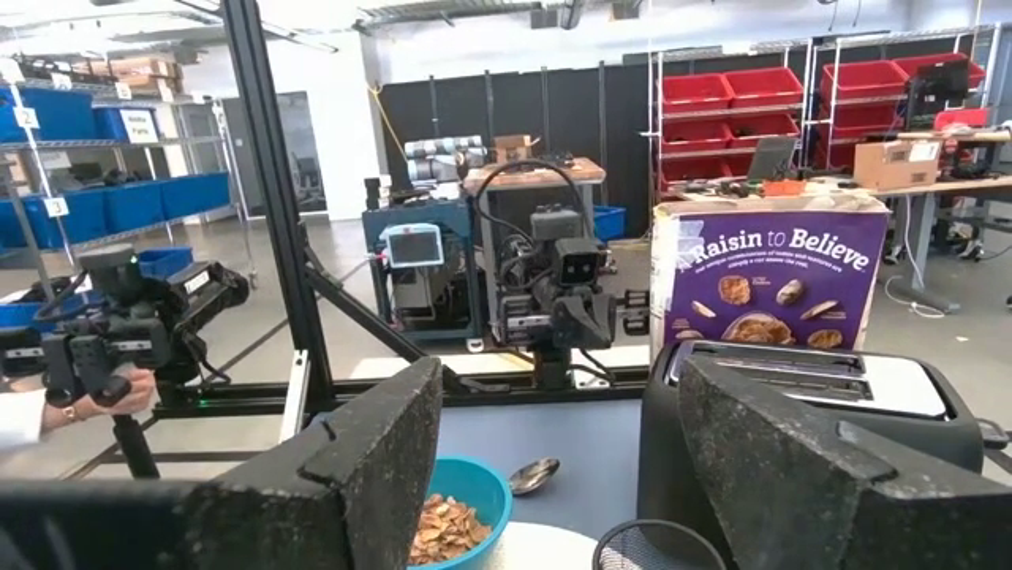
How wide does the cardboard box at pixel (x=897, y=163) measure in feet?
Approximately 0.8 ft
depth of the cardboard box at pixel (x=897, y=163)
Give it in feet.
Approximately 9.0 ft
